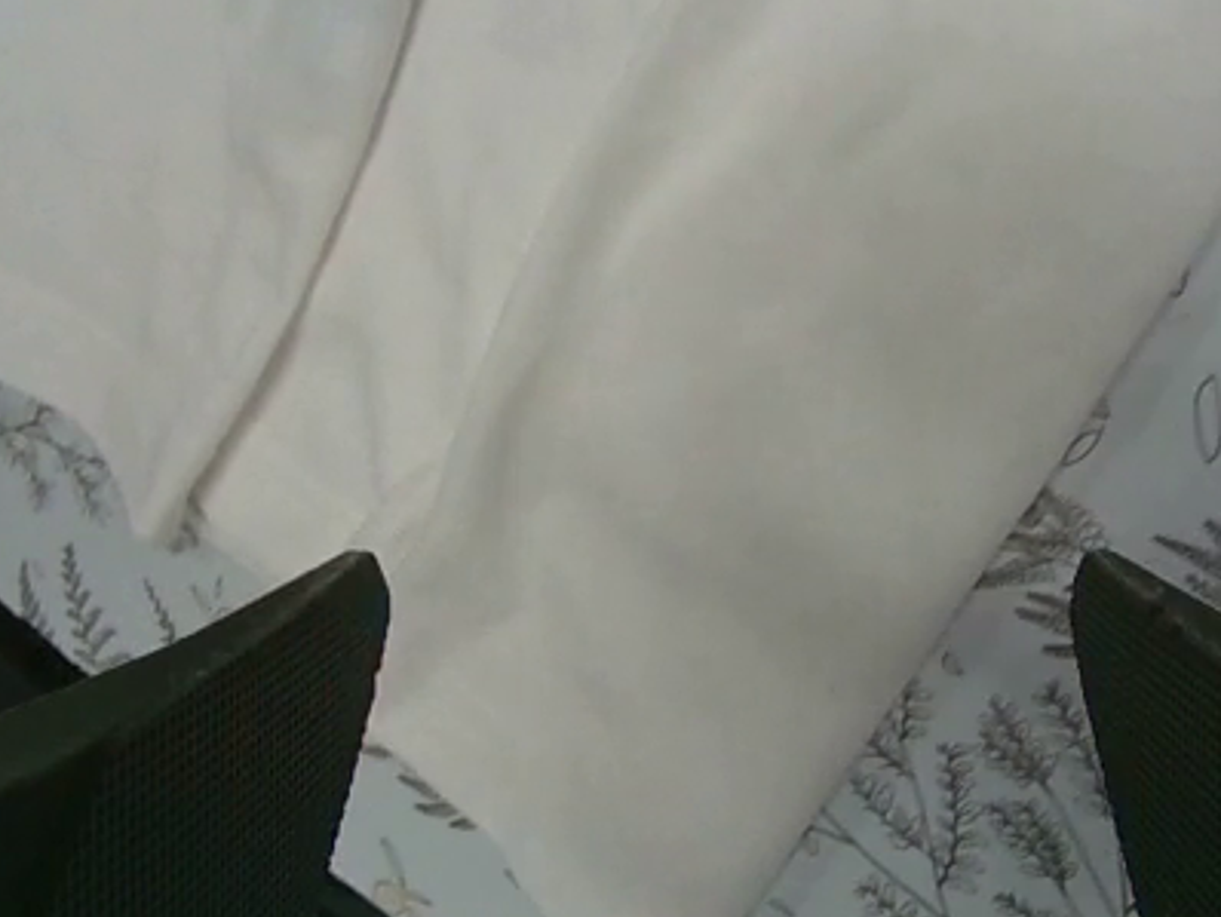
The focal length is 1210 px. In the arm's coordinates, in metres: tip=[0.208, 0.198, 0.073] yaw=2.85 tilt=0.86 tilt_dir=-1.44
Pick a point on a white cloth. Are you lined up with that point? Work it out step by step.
White cloth: pixel (869, 13)
Where the gripper would land if lowered straight down: (888, 503)
Error right in the image ~ -0.004 m
Error up in the image ~ 0.081 m
Image right, in the arm's axes = (cos(yaw), sin(yaw)) = (cos(2.85), sin(2.85)) = (-0.958, 0.287)
Image up, in the arm's axes = (-sin(yaw), cos(yaw)) = (-0.287, -0.958)
Move = error right * image right + error up * image up = -0.004 * (-0.958, 0.287) + 0.081 * (-0.287, -0.958) = (-0.019, -0.079) m
Goal = tip + move = (0.208, 0.198) + (-0.019, -0.079) = (0.189, 0.119) m
Length of the move = sqrt((-0.019)**2 + (-0.079)**2) = 0.081 m
Lined up (within 0.02 m)? 0.081 >= 0.02, so no
